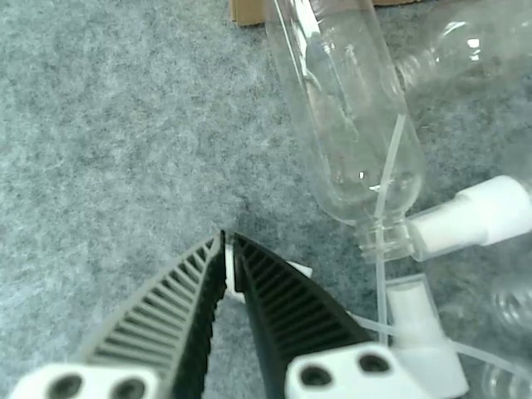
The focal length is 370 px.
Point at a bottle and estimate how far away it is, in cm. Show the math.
Location: (361, 150)
Opposite edges: (299, 139), (406, 107)
Apparent span = sqrt((406 - 299)^2 + (139 - 107)^2) = 112 px
Actual span ≈ 4.3 cm
Depth = focal length * actual span / apparent span = 370 * 4.3 / 112 = 14.2 cm
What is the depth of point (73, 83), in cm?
17.7
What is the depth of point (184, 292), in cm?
10.4
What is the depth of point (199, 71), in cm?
17.3
